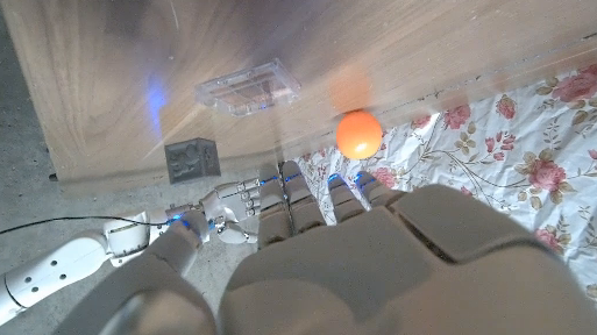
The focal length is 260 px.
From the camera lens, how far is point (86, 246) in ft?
1.47

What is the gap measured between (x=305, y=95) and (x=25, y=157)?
36.77 inches

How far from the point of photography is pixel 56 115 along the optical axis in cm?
20.7

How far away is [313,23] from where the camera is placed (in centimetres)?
15.2

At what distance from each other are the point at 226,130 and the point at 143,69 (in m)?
0.21

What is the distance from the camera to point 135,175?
0.61 m

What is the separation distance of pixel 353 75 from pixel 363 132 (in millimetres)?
159

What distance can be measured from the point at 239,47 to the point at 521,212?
65.4 centimetres

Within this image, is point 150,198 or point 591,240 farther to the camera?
point 150,198

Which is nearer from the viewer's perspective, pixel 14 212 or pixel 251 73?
pixel 251 73

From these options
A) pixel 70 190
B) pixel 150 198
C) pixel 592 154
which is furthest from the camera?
pixel 150 198

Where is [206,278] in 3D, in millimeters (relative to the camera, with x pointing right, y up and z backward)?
(-354, -394, -1025)

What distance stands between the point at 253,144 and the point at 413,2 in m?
0.42

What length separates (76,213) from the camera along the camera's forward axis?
0.85 m

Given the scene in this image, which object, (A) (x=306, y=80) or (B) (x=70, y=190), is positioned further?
(B) (x=70, y=190)

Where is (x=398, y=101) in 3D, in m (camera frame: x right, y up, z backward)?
(0.167, 0.101, -0.426)

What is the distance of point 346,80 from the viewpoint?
10.40 inches

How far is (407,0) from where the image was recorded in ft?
0.48

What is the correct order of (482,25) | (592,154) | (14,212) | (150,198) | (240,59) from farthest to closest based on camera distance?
(150,198)
(14,212)
(592,154)
(482,25)
(240,59)

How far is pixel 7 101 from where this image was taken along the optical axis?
29.75 inches

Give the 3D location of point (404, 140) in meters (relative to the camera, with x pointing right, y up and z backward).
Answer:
(0.306, 0.073, -0.743)

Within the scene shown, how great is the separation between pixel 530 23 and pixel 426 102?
0.28m

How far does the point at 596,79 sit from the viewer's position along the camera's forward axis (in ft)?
1.48
